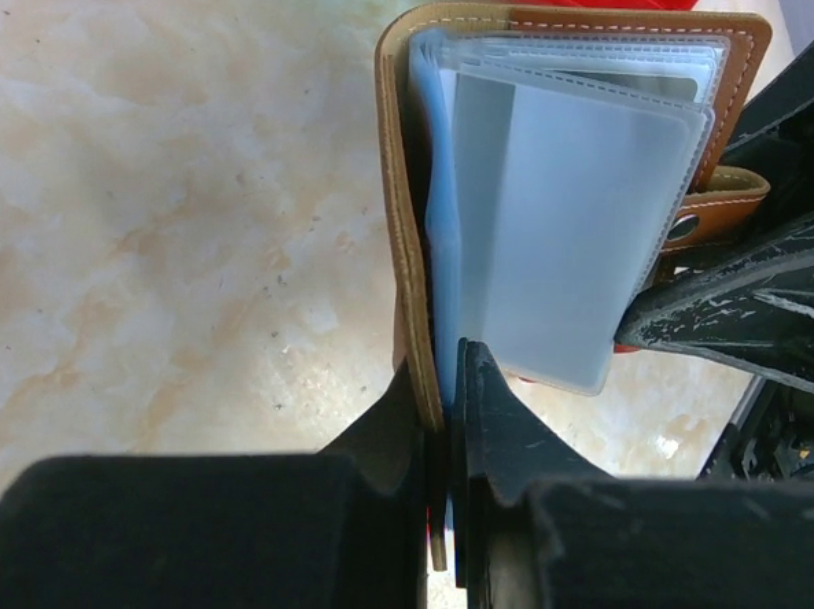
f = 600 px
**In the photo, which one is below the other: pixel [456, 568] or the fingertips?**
Pixel [456, 568].

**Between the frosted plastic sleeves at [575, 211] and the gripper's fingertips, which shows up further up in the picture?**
The frosted plastic sleeves at [575, 211].

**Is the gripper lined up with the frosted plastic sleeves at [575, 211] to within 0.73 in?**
No.

